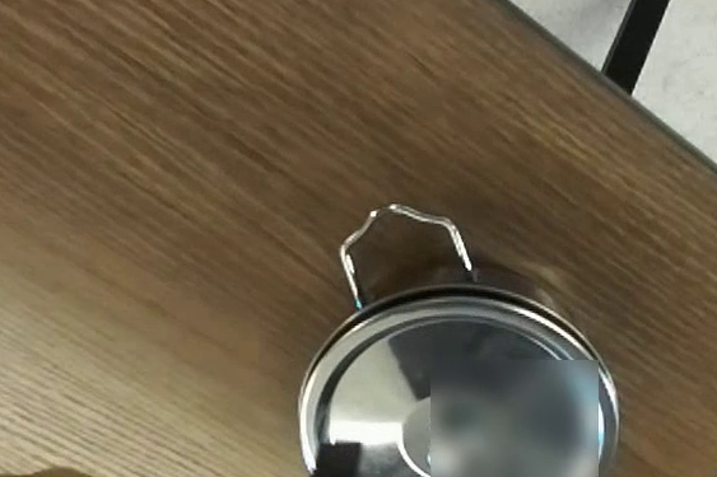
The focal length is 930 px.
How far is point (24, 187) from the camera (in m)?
0.29
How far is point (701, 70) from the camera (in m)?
0.91
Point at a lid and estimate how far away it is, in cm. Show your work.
Location: (459, 379)
Endpoints: (302, 434), (614, 402)
Size in the image = sqrt((614 - 302)^2 + (434 - 402)^2) = 314 px
Real size: about 9.8 cm
Depth = focal length * real size / size in the image = 930 * 9.8 / 314 = 29.0 cm
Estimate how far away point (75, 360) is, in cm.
32.0
